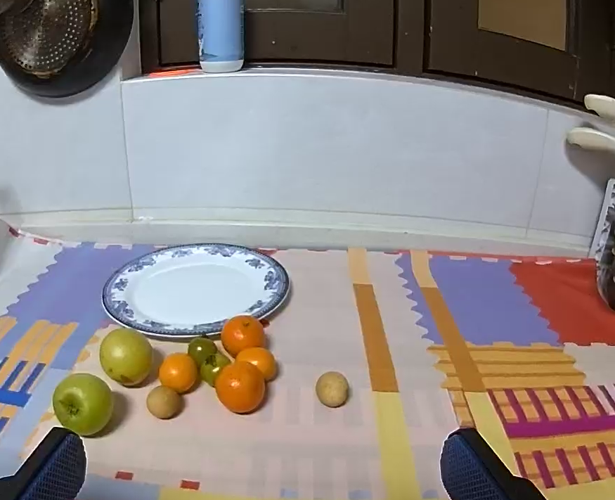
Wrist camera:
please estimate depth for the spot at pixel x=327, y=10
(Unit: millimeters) The distance between the lens and the spot at pixel x=327, y=10 is 551 millimeters.
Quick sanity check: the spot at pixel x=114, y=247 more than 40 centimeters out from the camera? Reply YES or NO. YES
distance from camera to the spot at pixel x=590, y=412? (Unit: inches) The spot at pixel x=590, y=412 appears at a camera distance of 13 inches.
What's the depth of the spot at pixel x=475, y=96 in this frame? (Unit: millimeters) Measured from the camera, the spot at pixel x=475, y=96 is 528 millimeters away.
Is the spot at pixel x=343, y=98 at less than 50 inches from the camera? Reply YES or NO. YES
